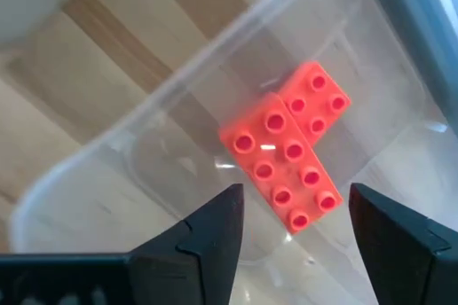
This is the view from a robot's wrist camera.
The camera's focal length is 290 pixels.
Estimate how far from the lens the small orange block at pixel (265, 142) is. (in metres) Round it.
0.13
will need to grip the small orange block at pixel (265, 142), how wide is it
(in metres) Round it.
0.03
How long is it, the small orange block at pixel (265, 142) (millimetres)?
62
